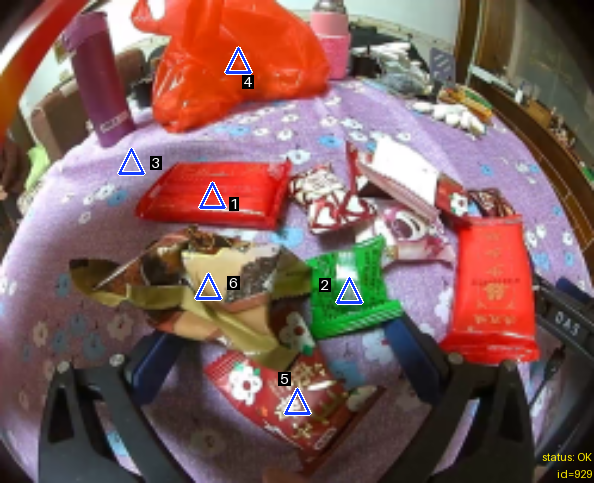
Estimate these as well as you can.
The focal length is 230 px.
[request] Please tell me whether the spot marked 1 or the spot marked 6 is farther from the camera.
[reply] the spot marked 1
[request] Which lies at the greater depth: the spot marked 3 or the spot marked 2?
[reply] the spot marked 3
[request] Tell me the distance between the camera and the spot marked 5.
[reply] 0.074 m
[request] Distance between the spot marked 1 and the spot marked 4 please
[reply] 0.196 m
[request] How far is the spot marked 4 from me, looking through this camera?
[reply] 0.203 m
